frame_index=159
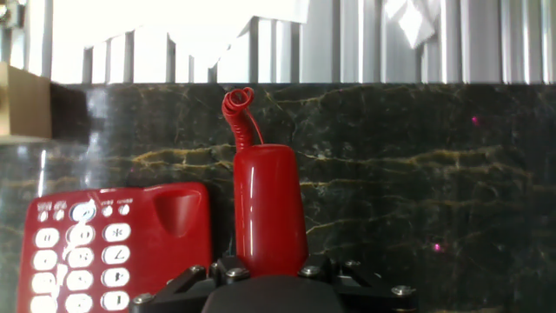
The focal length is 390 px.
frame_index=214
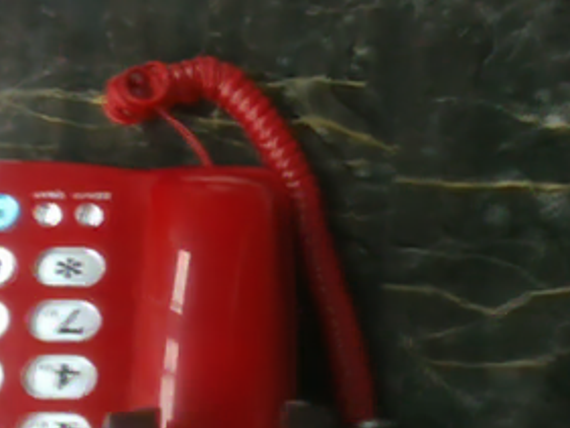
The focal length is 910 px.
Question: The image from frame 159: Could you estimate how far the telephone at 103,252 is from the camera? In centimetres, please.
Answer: 32.6

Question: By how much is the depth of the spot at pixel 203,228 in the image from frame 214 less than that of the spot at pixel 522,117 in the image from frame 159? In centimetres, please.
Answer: 6.4

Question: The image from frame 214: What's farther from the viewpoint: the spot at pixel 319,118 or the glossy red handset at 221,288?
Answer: spot at pixel 319,118

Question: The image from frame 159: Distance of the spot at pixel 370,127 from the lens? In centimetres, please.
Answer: 37.1

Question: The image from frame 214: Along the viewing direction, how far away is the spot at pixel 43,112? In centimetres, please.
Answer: 34.4

